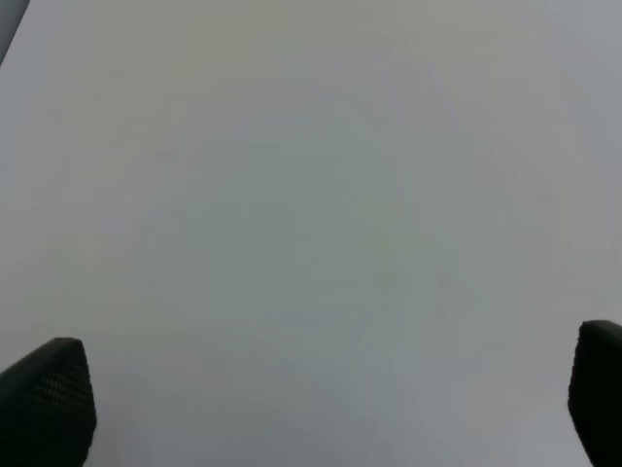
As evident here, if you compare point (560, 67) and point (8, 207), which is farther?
point (560, 67)

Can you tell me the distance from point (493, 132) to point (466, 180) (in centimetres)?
5.6

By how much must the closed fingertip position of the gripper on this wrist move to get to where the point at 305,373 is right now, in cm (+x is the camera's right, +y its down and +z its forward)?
(-0.9, 5.8, 25.0)

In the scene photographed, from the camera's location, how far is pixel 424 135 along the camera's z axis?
475mm

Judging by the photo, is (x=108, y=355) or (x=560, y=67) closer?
(x=108, y=355)

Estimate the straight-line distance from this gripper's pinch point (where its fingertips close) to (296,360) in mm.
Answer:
259

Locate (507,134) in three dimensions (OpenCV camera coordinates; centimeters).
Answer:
(15.5, -8.1, 47.9)

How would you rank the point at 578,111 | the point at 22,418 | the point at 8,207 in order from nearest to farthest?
the point at 22,418, the point at 8,207, the point at 578,111

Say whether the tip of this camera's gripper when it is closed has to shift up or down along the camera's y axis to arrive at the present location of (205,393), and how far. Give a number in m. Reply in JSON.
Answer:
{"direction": "down", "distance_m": 0.068}

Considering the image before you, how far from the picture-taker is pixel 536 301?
0.402 m

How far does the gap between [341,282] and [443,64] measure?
0.234m

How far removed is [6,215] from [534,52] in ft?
1.479

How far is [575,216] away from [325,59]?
0.242m

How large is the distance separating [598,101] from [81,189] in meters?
0.420

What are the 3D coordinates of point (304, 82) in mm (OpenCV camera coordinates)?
(-8, -129, 501)

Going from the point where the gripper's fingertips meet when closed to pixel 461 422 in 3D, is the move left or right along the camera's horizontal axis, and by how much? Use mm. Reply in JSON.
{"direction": "right", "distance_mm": 84}

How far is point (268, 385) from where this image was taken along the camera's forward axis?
14.36 inches

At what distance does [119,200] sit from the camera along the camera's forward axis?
431mm

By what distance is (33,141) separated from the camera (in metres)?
0.457

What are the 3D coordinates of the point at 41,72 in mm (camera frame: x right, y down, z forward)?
(-226, -135, 495)

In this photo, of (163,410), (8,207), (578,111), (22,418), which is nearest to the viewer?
(22,418)

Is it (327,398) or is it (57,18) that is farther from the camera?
(57,18)

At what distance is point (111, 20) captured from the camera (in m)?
0.531

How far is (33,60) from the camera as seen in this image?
502mm

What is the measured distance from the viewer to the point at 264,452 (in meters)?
0.344

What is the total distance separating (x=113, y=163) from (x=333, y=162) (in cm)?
16.7

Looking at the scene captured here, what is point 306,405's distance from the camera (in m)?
0.359
